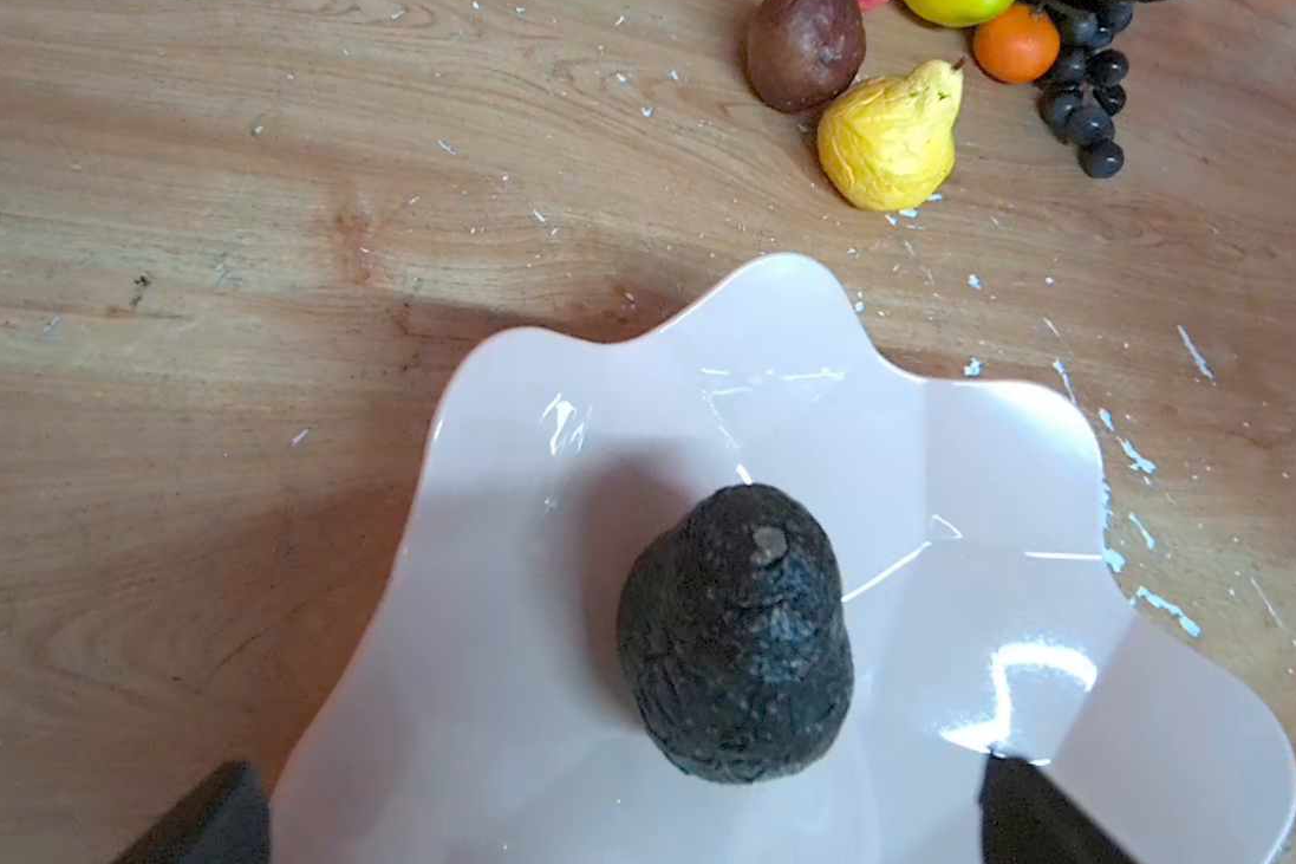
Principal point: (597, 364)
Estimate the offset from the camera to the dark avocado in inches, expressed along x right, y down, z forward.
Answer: (1.0, 2.2, 6.6)
